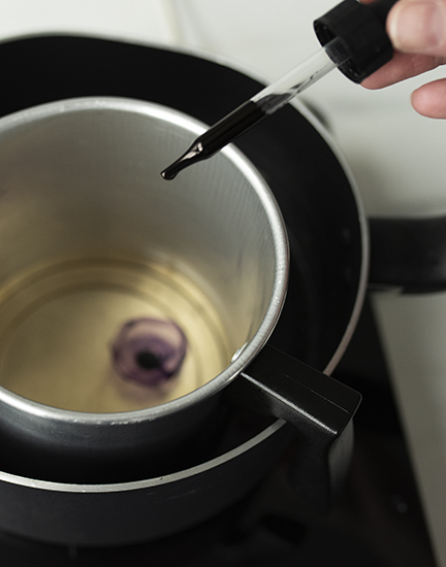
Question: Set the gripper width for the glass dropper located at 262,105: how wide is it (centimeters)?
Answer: Approximately 0.7cm.

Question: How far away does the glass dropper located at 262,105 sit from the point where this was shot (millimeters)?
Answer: Approximately 291mm.

